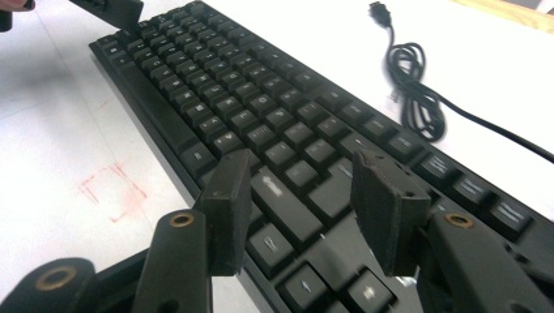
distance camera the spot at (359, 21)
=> Around 30.9cm.
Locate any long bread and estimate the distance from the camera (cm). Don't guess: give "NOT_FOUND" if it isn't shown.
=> NOT_FOUND
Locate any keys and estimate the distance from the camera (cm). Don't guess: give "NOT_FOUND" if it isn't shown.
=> (281, 157), 16.6cm
